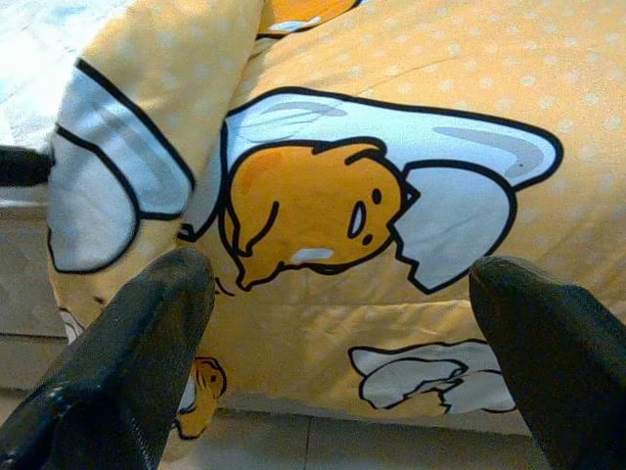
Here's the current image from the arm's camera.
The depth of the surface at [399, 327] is 37.9 centimetres.
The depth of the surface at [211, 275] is 10.3 centimetres.
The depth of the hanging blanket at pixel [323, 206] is 32.0 centimetres.
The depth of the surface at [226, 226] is 33.3 centimetres.
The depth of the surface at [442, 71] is 33.0 centimetres.
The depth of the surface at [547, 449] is 7.6 centimetres.
